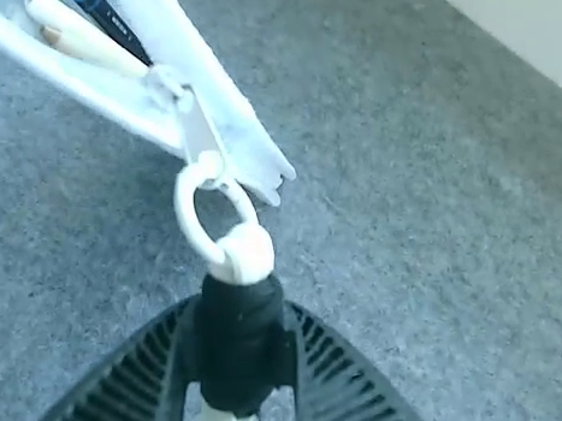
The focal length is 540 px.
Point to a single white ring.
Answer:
[214,206]

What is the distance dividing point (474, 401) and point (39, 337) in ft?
0.687

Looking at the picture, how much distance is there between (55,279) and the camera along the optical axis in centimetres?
25.5

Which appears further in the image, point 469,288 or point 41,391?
point 469,288

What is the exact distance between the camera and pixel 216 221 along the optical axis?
0.290 m

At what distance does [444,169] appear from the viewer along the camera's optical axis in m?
0.347

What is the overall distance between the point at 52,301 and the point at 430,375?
0.186 meters

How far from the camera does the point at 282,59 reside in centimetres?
36.6

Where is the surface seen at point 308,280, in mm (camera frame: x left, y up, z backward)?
(-14, -37, -283)

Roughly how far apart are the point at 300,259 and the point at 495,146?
0.556 feet

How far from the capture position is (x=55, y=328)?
0.244 metres

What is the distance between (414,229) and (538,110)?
15.7cm

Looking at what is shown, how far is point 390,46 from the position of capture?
1.298 feet

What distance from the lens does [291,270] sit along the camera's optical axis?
28.4 centimetres

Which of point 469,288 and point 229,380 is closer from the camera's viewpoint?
point 229,380

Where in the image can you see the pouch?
[142, 6]

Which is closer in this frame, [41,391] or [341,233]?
[41,391]

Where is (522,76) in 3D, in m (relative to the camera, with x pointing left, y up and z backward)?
(-0.181, 0.100, -0.411)

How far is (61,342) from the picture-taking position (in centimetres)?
24.1
